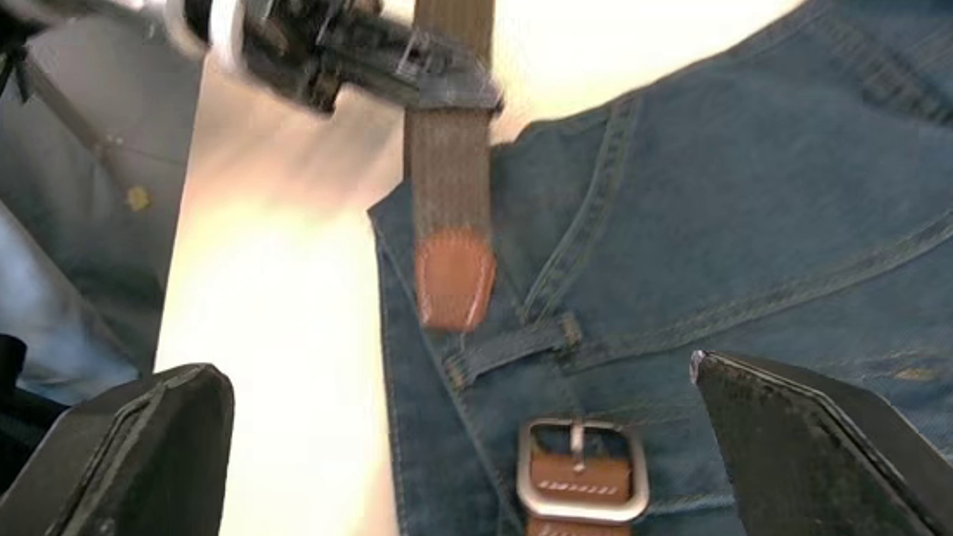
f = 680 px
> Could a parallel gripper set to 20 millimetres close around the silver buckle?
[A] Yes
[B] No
B
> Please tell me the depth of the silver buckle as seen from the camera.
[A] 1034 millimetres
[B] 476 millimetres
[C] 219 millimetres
C
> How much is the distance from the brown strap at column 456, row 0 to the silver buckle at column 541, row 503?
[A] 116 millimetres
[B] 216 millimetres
B
